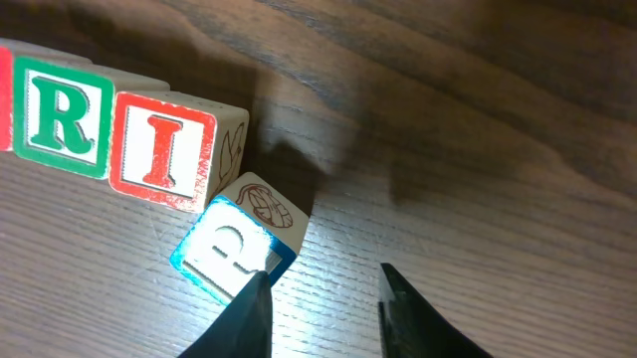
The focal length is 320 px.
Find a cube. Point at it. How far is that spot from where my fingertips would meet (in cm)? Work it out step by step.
Where the fingertips would meet: at (314, 295), depth ≈ 9.5 cm
Cube: at (242, 242), depth ≈ 9.5 cm
Forward = object depth - fingertip depth = 9.5 - 9.5 = 0.0 cm
Right of the fingertips ≈ -2.1 cm
Down from the fingertips ≈ -1.6 cm
Total distance = √(forward² + right² + down²) = √(0.0² + (-2.1)² + (-1.6)²) = 2.6 cm
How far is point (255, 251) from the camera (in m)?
0.10
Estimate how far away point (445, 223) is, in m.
0.12
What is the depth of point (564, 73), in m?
0.10
